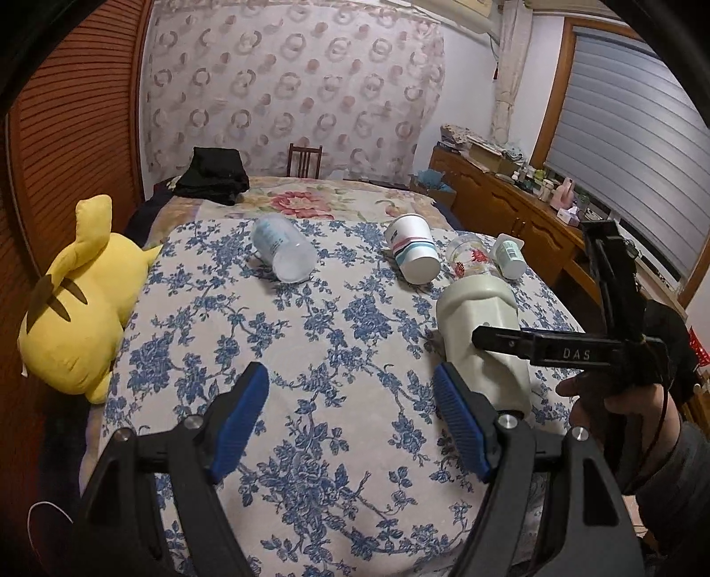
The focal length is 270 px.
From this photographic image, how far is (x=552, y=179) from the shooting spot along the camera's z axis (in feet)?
4.643

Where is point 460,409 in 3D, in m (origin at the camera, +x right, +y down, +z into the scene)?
(0.037, 0.040, 0.083)

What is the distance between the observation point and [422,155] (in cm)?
209.3

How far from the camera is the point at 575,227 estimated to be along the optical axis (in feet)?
3.756

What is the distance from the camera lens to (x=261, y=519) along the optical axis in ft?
0.426

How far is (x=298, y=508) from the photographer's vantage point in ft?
0.469

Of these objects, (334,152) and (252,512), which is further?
(334,152)

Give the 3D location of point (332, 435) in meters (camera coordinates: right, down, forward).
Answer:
(-0.016, 0.109, 0.193)

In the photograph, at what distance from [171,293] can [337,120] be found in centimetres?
197.6

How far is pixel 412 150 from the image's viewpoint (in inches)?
78.97

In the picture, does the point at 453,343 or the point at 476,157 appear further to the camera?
the point at 476,157

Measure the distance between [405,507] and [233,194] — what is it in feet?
3.846

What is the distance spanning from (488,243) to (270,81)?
6.053 ft

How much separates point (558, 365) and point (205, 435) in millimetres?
187

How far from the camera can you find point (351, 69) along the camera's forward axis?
1473mm

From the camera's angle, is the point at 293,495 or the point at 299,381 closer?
the point at 293,495

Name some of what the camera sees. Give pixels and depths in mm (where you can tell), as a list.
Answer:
- blue-flowered bedspread (311, 355): 248 mm
- wooden dresser (510, 199): 1405 mm
- yellow plush toy (80, 306)

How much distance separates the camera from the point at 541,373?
280 mm
